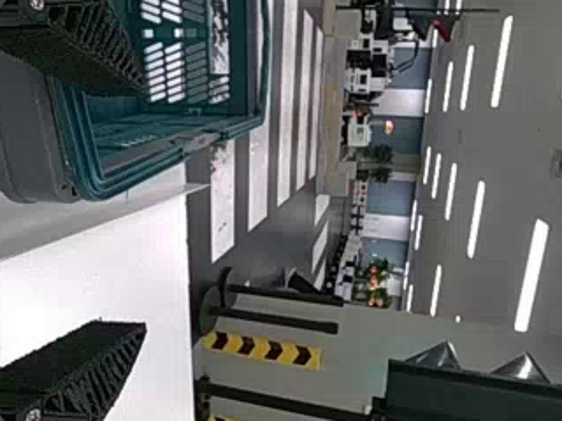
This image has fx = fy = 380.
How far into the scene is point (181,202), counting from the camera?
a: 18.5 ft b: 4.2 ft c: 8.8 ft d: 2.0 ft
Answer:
d
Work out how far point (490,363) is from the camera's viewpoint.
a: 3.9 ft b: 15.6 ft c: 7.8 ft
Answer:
c
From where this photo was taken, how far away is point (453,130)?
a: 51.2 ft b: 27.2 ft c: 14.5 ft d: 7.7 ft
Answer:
b
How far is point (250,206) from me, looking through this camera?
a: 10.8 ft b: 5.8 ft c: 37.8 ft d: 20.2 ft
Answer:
a
